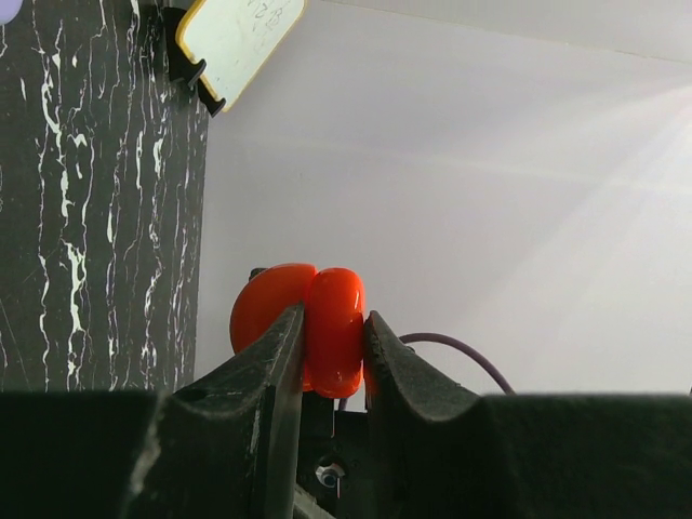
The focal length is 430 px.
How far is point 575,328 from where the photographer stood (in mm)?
791

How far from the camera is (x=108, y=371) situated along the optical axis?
1.147 feet

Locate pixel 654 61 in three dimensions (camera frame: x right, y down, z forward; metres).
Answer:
(0.588, -0.375, 0.779)

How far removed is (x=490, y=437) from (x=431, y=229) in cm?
73.9

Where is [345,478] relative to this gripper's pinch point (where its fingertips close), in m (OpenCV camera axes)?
(0.005, 0.091, 0.066)

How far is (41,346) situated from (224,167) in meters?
0.506

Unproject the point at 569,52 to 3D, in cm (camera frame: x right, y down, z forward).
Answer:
(42.0, -38.2, 76.2)

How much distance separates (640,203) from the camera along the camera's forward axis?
78.8 cm

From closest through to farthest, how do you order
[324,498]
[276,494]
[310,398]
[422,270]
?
[276,494], [324,498], [310,398], [422,270]

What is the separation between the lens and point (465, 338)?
0.773 meters

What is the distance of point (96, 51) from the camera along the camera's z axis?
29.0 centimetres

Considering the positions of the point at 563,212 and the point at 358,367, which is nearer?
the point at 358,367

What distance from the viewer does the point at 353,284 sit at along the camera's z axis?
146 millimetres

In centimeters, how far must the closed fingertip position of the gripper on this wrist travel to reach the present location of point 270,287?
2.6

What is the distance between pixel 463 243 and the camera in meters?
0.760

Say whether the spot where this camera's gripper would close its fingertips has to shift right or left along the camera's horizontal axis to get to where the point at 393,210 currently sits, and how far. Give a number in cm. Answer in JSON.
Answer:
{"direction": "right", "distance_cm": 9.8}

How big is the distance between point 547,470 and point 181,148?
557mm

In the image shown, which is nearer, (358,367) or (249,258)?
(358,367)

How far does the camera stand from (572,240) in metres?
0.778

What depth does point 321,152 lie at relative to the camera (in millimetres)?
728

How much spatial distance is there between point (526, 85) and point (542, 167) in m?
0.148

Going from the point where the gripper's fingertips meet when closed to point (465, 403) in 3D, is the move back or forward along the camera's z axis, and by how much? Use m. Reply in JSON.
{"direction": "back", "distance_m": 0.081}

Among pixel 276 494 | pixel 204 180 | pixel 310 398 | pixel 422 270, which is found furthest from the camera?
pixel 422 270

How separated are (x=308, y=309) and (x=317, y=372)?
2.1 cm

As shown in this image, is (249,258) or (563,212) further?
(563,212)

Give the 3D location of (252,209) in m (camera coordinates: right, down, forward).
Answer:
(-0.146, -0.090, 0.721)

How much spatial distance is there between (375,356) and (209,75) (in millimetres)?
500
